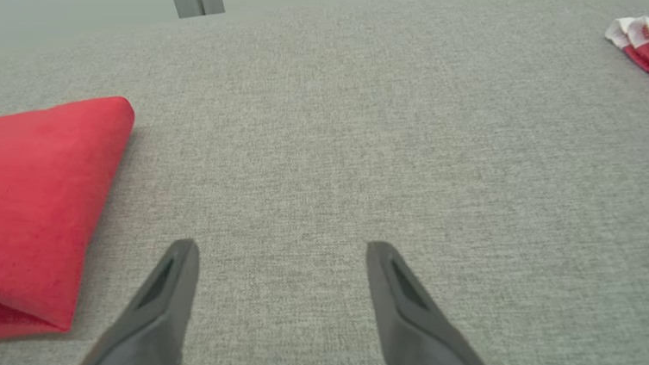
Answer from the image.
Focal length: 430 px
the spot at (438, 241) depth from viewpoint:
6.6 inches.
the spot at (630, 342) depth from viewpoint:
5.5 inches.
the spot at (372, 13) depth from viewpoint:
13.3 inches.
